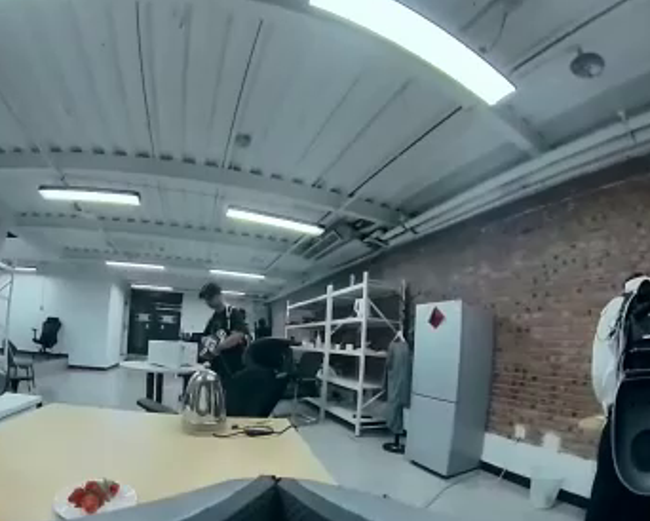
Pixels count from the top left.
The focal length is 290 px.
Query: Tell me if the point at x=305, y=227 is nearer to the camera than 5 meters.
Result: yep
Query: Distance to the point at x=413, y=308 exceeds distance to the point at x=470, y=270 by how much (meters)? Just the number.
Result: 0.60
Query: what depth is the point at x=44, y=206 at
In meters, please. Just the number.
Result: 3.21
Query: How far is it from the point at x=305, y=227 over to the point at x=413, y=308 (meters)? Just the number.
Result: 1.66
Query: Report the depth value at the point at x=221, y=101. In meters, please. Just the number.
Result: 2.13
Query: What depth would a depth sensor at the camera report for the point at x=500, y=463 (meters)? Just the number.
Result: 1.99
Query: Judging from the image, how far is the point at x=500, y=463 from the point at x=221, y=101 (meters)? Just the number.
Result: 3.80
